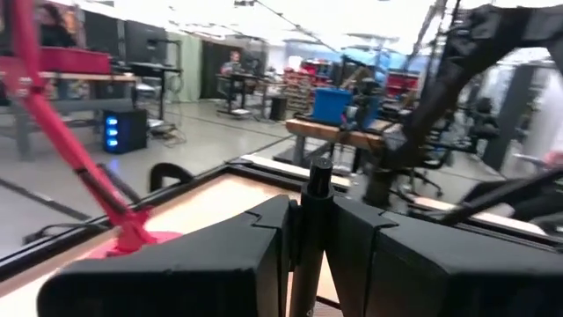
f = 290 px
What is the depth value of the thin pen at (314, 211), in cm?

around 9.3 cm

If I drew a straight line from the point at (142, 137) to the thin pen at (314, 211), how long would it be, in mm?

around 3636 mm

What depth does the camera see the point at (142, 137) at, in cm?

around 331.9 cm

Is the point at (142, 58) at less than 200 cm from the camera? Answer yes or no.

no

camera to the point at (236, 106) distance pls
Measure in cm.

around 572.9 cm

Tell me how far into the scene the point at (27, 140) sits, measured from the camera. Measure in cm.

around 282.2 cm

